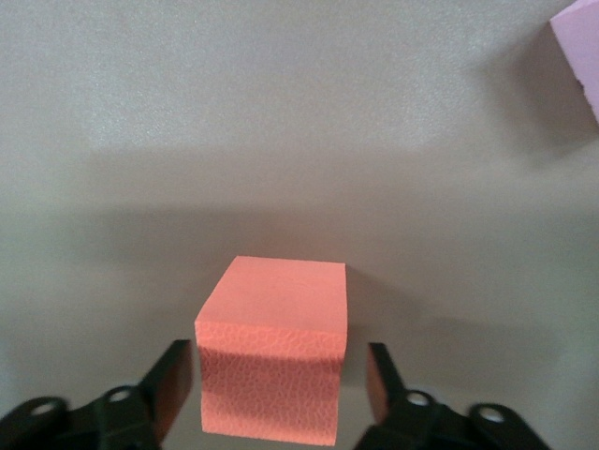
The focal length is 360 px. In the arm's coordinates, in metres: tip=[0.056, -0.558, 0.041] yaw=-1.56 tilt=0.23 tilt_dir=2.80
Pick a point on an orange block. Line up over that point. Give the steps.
Orange block: at (273, 352)
Spot straight below the gripper: (279, 366)
Error right in the picture ≈ 0.001 m
Error up in the picture ≈ 0.022 m
Picture right, in the arm's axes = (cos(yaw), sin(yaw)) = (cos(-1.56), sin(-1.56)) = (0.011, -1.000)
Picture up, in the arm's axes = (-sin(yaw), cos(yaw)) = (1.000, 0.011)
Move = error right * picture right + error up * picture up = 0.001 * (0.011, -1.000) + 0.022 * (1.000, 0.011) = (0.022, -0.001) m
Target = tip + move = (0.056, -0.558) + (0.022, -0.001) = (0.078, -0.559) m
Distance to move = sqrt(0.022^2 + (-0.001)^2) = 0.022 m
Lined up before moving (within 0.02 m)? 0.022 >= 0.02, so no
